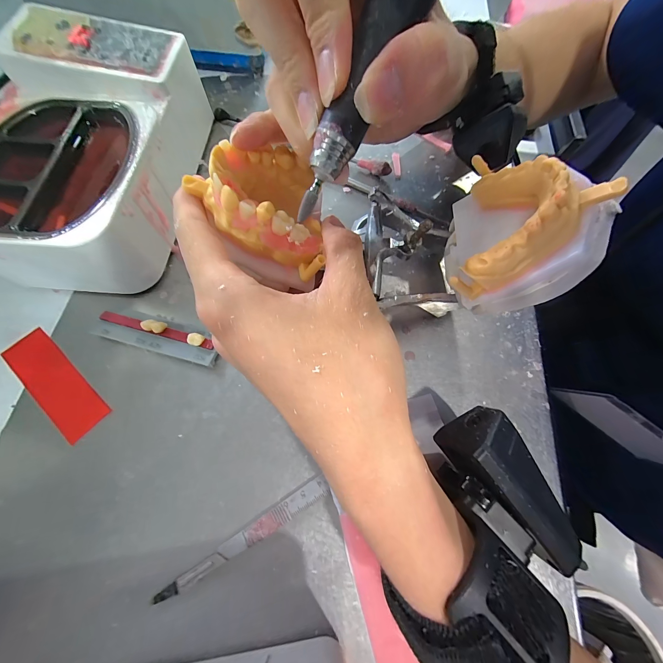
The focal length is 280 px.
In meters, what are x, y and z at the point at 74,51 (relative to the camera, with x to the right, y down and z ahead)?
(-0.169, -0.184, 0.184)

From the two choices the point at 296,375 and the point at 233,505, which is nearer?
the point at 296,375

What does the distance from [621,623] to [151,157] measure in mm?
1117

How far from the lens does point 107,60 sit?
0.187 metres

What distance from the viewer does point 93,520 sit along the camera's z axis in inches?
5.84

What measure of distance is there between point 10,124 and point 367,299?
255 millimetres

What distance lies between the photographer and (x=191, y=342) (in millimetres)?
170

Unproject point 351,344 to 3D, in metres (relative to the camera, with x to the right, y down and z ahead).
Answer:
(0.007, 0.005, 0.102)

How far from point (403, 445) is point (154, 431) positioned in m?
0.147

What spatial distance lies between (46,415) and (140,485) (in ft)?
0.244

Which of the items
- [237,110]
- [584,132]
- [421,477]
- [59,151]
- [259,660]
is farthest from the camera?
[584,132]

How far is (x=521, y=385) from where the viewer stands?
181 mm

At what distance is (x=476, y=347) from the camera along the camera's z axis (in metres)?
0.188

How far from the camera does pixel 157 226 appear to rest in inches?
7.36

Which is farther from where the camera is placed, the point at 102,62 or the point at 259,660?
the point at 102,62

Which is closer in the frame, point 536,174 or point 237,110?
point 536,174

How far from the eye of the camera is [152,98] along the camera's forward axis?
0.193 metres

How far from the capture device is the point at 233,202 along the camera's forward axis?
0.118 m

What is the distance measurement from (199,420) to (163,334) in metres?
0.059

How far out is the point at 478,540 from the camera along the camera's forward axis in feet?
0.318

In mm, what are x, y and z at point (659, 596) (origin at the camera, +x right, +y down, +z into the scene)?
(512, 413, 437)

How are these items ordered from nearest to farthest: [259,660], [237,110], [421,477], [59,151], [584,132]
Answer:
[421,477]
[259,660]
[59,151]
[237,110]
[584,132]

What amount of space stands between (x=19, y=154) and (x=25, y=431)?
16.9 cm
